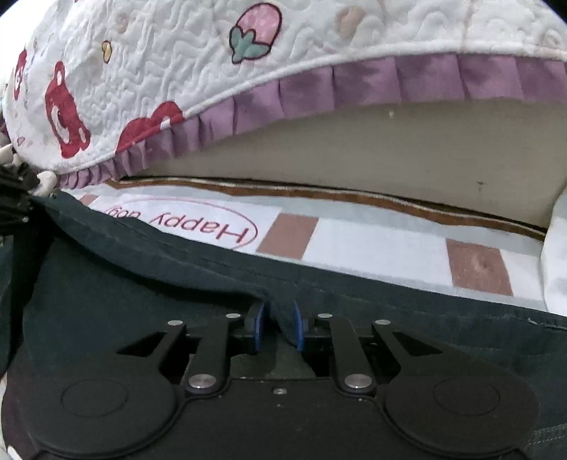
1. Report the depth value at pixel <158, 187>. Answer in mm. Tell me briefly.
Estimated at 383 millimeters.
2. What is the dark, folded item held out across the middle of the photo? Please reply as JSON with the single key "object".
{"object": "dark cloth or garment"}
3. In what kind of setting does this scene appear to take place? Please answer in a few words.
Indoors, beside quilted bedding
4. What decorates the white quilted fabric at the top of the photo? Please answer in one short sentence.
The white quilted fabric is decorated with red and pink motifs.
5. If I'm looking through this camera, how far away is the spot at <372, 244> in mm? Tell me briefly.
238 millimeters from the camera.
6. Distance from the spot at <372, 244> to pixel <349, 151> in mm? Tell me briefly.
That's roughly 110 millimeters.
